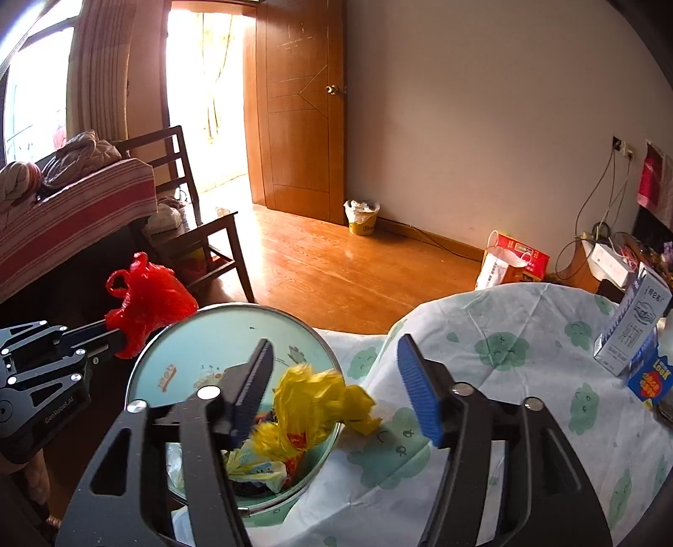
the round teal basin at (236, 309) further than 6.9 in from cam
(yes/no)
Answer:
yes
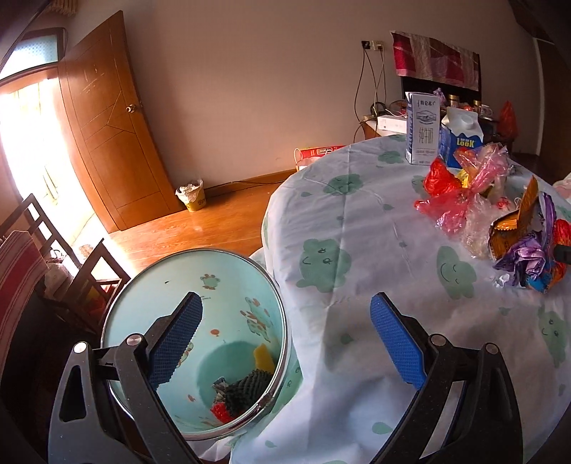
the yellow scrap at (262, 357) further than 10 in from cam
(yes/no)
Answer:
yes
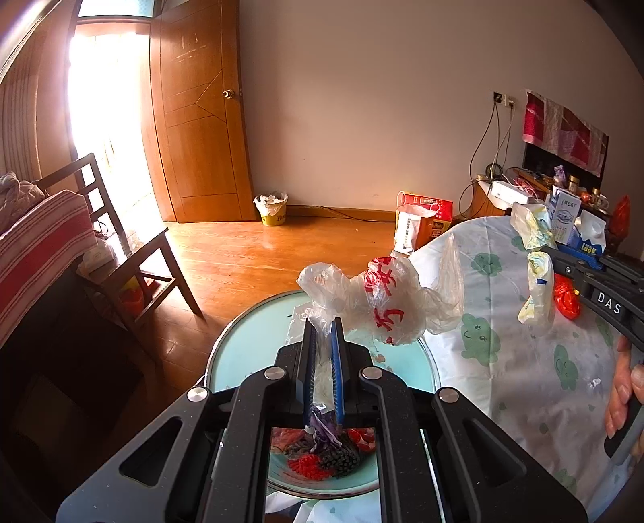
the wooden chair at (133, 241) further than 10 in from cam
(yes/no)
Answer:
yes
